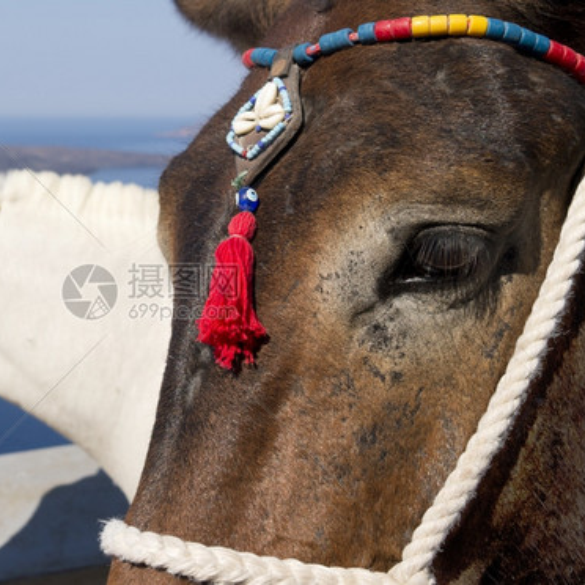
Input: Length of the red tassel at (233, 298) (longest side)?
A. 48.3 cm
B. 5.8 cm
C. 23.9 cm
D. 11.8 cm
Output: D
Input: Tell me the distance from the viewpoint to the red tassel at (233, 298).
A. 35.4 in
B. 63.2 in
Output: A
